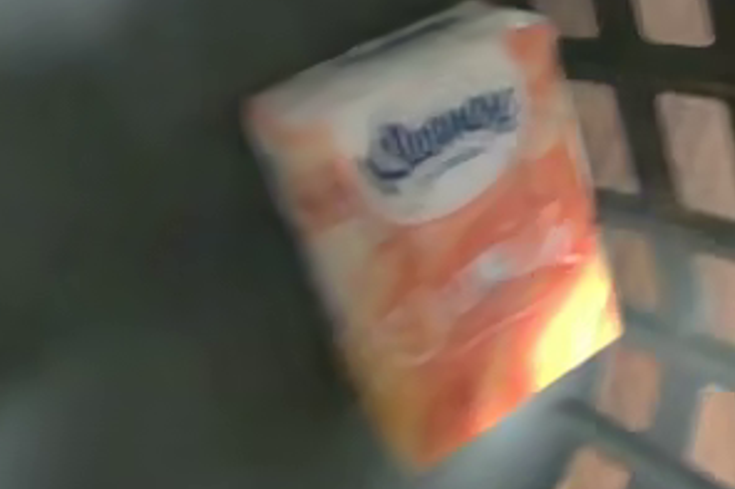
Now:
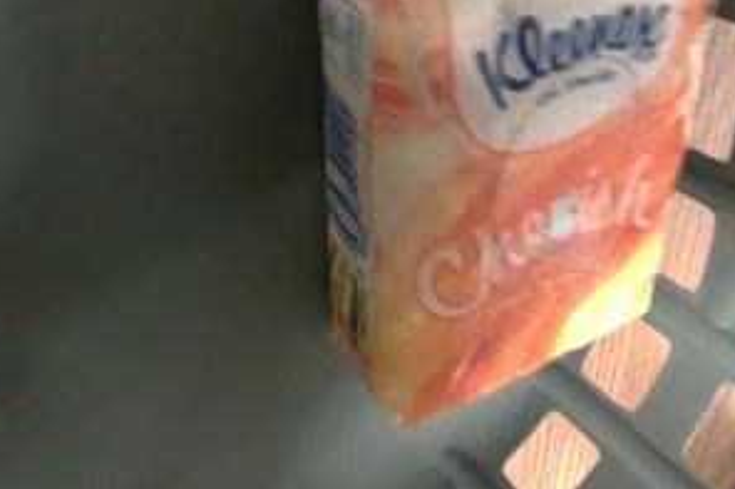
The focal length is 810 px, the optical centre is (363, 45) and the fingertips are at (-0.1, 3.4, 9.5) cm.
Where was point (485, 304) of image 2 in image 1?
[448, 348]
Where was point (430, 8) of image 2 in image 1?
[316, 134]
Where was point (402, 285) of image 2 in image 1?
[373, 346]
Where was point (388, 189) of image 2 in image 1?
[330, 273]
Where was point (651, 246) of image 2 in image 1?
[592, 277]
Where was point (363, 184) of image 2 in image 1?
[320, 275]
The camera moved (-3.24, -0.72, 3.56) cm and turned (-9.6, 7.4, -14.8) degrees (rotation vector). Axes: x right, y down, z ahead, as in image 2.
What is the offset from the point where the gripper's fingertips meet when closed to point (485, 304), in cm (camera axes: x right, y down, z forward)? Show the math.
Match in image 1: (448, 348)
Lens distortion: small
With the camera's turn undone = (448, 348) rotated by (9.6, -7.4, 14.8) degrees = (283, 200)
Shift in x = 283 - 485 = -202 px
Pixels from centre = 283 - 363 = -80 px
Depth = (focal length * move right - pixels from centre * move ahead) / shift = (810 * (-3.24) - (-80) * 3.56) / (-202) = (-2624.4 - (-284.8)) / (-202) = -2339.6 / (-202) = 11.6 cm
Right of the camera = (x - centre x) * depth / focal length = (485 - 363) * 11.6 / 810 = 1.7 cm
Down from the camera = (y - centre y) * depth / focal length = (304 - 45) * 11.6 / 810 = 3.7 cm
Offset = (right, down, depth) - fingertips = (1.7, 3.7, 11.6) - (-0.1, 3.4, 9.5) = (1.8, 0.3, 2.1) cm
Is that point where the fingertips would close? no
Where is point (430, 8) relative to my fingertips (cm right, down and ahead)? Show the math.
Match in image 1: (316, 134)
Lens distortion: small
With the camera's turn undone = (316, 134) rotated by (9.6, -7.4, 14.8) degrees = (207, -29)
Shift in x = 207 - 430 = -223 px
Pixels from centre = 207 - 363 = -156 px
Depth = (focal length * move right - pixels from centre * move ahead) / shift = (810 * (-3.24) - (-156) * 3.56) / (-223) = (-2624.4 - (-555.36)) / (-223) = -2069.04 / (-223) = 9.3 cm
Right of the camera = (x - centre x) * depth / focal length = (430 - 363) * 9.3 / 810 = 0.8 cm
Down from the camera = (y - centre y) * depth / focal length = (8 - 45) * 9.3 / 810 = -0.4 cm
Offset = (right, down, depth) - fingertips = (0.8, -0.4, 9.3) - (-0.1, 3.4, 9.5) = (0.9, -3.8, -0.2) cm
Is that point where the fingertips would close? no
